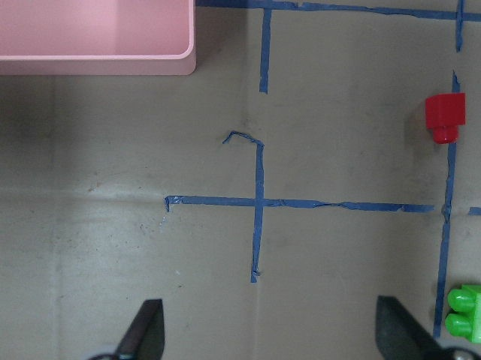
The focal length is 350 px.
Operator: how far from the green block at (464,311) are the gripper tips right now
Give it in inches.
Robot: 15.3 inches
Operator: In the wrist cam, what up/down offset separates the end effector's pointing axis from the red block at (443,116) (inches)?
Robot: up: 4.1 inches
Operator: From the wrist camera, does the red block at (443,116) show up left or right of the gripper?
Robot: right
Operator: Measured only along the gripper's pointing direction, how far away from the fingertips is the red block at (443,116) (inches)?
Robot: 10.0 inches
